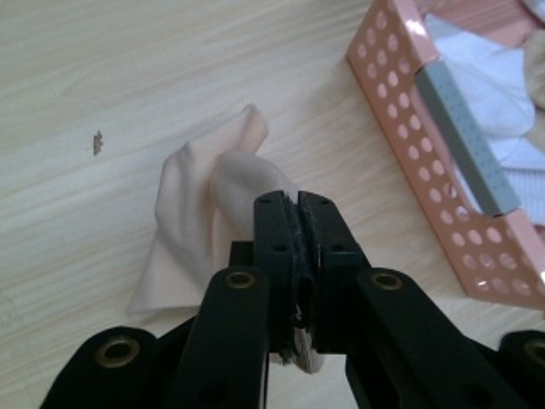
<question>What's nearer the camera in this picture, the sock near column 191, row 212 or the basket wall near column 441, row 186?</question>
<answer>The sock is nearer.</answer>
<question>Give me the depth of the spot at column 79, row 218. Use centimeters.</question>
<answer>Approximately 22.0 cm.</answer>
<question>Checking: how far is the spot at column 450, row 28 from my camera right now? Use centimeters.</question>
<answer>Close to 26.9 cm.</answer>
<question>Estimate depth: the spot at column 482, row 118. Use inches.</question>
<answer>I'd say 9.6 in.</answer>
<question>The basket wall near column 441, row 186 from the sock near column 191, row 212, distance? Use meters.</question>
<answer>That's roughly 0.148 m.</answer>
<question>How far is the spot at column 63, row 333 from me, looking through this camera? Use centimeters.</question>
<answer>The camera is 20.8 cm from the spot at column 63, row 333.</answer>
